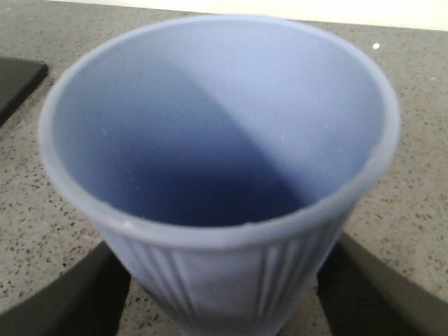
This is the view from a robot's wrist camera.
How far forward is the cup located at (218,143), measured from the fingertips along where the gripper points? Approximately 3.0 cm.
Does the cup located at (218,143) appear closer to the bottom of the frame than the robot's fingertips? No.
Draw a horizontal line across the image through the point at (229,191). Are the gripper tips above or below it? Below.
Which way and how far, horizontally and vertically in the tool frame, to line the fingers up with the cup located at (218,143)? 0.3 cm to the left; 3.0 cm up.
